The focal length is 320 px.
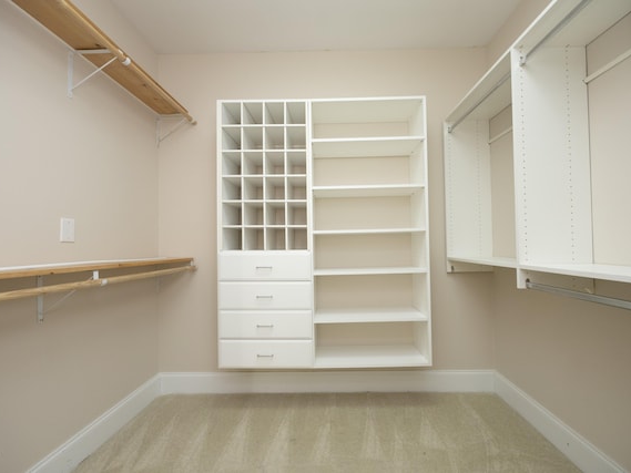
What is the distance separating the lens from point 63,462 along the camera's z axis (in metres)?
1.52

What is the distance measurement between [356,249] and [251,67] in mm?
1639

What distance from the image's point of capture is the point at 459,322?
7.84 feet

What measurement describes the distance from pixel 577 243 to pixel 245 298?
1.79m

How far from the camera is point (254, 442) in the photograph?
1.78 meters

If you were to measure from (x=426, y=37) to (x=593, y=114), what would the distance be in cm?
133

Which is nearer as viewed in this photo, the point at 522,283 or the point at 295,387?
the point at 522,283

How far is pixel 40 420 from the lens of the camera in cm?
141

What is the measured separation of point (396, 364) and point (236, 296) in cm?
113

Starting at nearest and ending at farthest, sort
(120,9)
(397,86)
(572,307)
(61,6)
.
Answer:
(61,6), (572,307), (120,9), (397,86)

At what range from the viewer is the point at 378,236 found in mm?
2417

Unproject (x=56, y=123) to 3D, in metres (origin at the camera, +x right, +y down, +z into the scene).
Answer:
(-1.25, -0.54, 1.52)

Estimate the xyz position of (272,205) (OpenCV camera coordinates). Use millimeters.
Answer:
(-313, -224, 2285)

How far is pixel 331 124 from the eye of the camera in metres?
2.47

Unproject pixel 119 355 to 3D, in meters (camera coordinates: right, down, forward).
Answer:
(-1.22, 0.74, 1.96)

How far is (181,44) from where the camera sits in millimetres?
2358

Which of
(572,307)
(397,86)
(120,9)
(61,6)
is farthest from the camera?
(397,86)

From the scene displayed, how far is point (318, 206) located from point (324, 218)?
10 cm

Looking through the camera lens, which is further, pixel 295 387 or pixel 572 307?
pixel 295 387

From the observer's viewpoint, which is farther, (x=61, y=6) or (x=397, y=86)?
(x=397, y=86)

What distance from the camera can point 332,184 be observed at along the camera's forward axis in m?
2.45

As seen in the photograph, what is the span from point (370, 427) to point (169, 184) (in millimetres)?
2212

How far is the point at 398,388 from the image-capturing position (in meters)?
2.34
